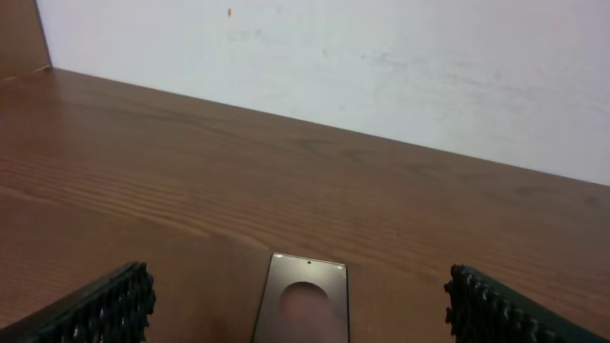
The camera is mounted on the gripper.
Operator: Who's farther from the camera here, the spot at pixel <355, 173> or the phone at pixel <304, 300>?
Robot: The spot at pixel <355, 173>.
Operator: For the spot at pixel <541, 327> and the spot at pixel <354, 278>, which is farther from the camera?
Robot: The spot at pixel <354, 278>.
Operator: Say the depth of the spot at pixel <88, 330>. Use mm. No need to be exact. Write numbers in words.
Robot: Sixty-seven millimetres.
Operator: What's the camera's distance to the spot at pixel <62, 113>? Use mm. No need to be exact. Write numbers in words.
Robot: Four hundred seventy-two millimetres.
